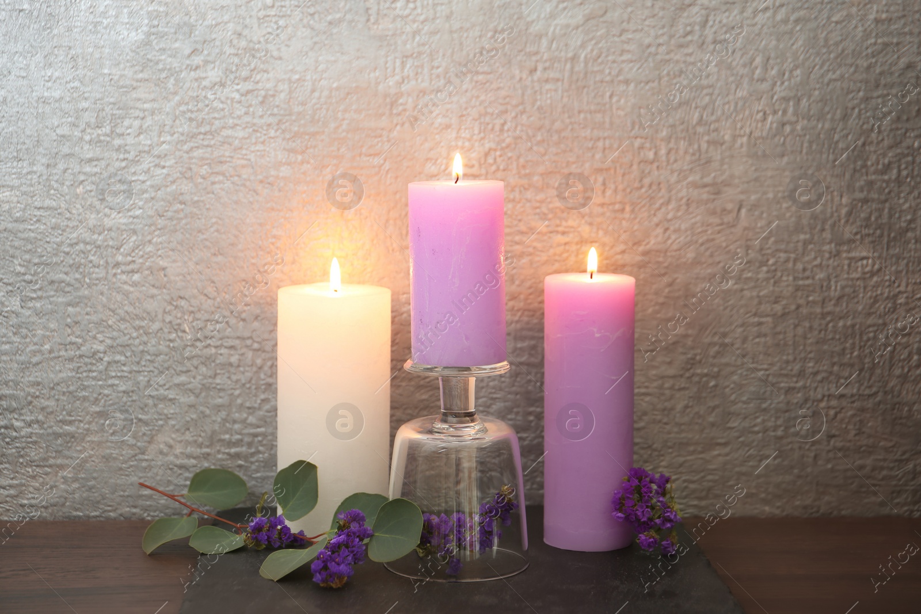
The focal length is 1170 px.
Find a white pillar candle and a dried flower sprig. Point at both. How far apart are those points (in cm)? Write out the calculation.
White pillar candle: at (335, 388), depth: about 85.9 cm
Dried flower sprig: at (466, 530), depth: about 82.2 cm
Gap in the image plane: about 13.6 cm
Depth gap = 85.9 - 82.2 = 3.7 cm
Total distance = sqrt(gap in the image plane^2 + depth gap^2) = sqrt(13.6^2 + 3.7^2) = 14.1 cm
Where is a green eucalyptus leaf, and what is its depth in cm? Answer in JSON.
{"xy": [288, 561], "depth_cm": 80.2}
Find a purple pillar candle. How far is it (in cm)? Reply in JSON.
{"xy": [588, 408], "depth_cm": 85.6}
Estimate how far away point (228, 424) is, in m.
0.944
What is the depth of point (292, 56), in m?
0.926
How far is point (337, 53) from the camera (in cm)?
92.7
